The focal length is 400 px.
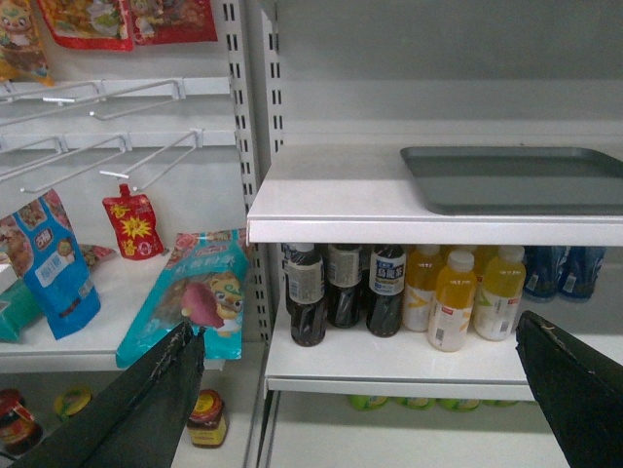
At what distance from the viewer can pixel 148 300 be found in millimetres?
713

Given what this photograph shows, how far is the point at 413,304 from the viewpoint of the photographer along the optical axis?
703 millimetres

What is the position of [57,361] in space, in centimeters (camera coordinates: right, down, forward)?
(-41.5, 20.0, 62.9)

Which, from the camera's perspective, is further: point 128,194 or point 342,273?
point 128,194

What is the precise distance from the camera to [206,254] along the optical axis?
0.807 meters

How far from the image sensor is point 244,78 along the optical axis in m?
0.755

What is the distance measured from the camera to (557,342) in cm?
8.4

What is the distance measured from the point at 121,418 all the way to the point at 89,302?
29.11 inches

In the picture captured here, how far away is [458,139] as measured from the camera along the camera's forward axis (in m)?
0.779

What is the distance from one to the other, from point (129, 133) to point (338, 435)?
2.509 ft

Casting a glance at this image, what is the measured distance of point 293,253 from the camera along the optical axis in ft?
2.132

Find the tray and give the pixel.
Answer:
(522, 178)

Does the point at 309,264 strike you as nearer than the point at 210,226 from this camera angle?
Yes

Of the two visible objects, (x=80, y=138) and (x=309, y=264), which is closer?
(x=309, y=264)

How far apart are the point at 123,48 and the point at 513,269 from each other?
778mm

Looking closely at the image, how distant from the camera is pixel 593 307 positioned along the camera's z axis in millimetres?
780

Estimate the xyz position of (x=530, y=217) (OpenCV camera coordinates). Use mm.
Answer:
(273, -26, 489)

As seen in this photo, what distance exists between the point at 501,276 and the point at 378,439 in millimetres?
438
